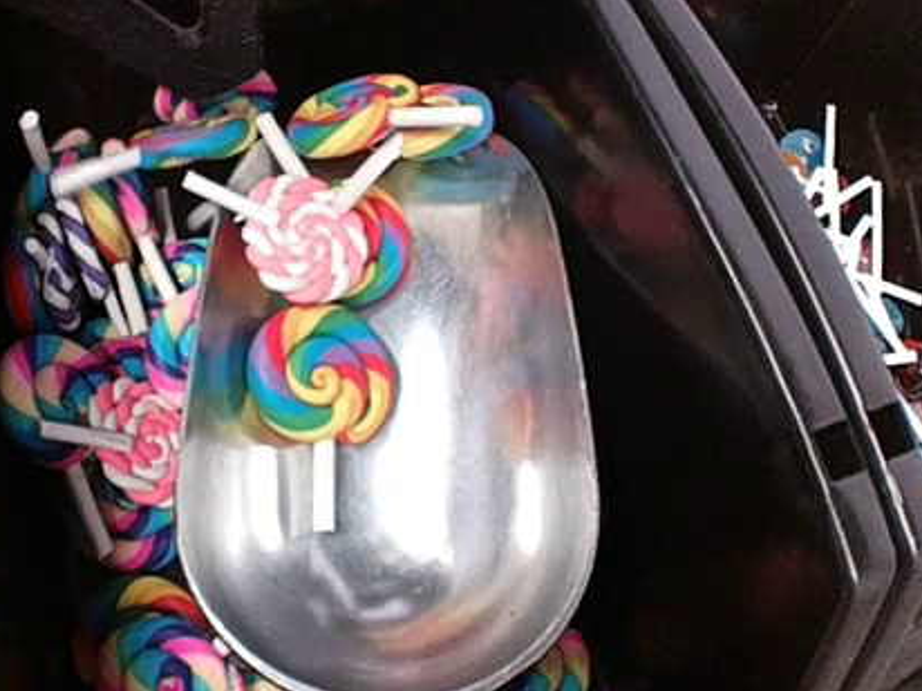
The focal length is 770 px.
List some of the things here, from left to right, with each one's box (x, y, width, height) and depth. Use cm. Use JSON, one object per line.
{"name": "rainbow swirl lollipop", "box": [2, 230, 52, 103], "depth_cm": 13.1}
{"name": "pink swirl lollipop", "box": [90, 378, 91, 127], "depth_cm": 12.9}
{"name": "rainbow swirl lollipop", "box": [101, 485, 76, 87], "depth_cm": 12.9}
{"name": "rainbow swirl lollipop", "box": [145, 286, 54, 123], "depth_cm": 13.9}
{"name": "rainbow swirl lollipop", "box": [166, 237, 42, 54], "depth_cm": 14.7}
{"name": "pink swirl lollipop", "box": [244, 177, 125, 127], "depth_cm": 12.6}
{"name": "rainbow swirl lollipop", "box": [246, 304, 150, 141], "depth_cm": 12.1}
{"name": "rainbow swirl lollipop", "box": [286, 74, 135, 85], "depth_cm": 13.2}
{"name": "rainbow swirl lollipop", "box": [342, 188, 72, 121], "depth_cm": 13.3}
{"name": "rainbow swirl lollipop", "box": [403, 83, 92, 78], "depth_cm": 13.5}

